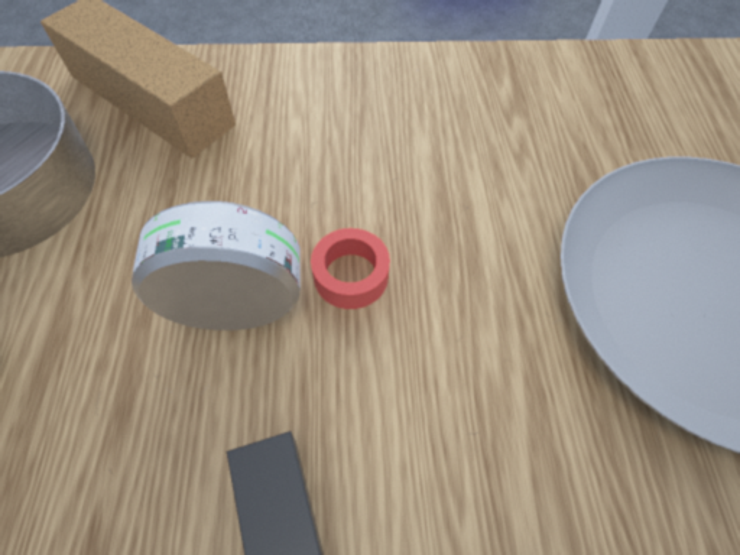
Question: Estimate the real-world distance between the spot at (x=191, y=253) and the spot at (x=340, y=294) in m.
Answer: 0.094

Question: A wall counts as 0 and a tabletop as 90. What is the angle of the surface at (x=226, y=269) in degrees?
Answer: 0

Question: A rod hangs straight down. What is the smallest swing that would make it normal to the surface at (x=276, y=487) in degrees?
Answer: 0

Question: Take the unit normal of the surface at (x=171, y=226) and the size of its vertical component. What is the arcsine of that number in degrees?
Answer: 70

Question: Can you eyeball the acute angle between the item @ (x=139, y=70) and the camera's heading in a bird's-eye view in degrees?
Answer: 54

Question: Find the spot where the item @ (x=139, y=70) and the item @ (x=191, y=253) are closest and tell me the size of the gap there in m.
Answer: 0.107

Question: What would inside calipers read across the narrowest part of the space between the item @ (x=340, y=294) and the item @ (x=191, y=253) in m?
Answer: 0.010

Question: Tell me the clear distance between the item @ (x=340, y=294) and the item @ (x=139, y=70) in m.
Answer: 0.130

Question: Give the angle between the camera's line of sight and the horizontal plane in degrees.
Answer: 60

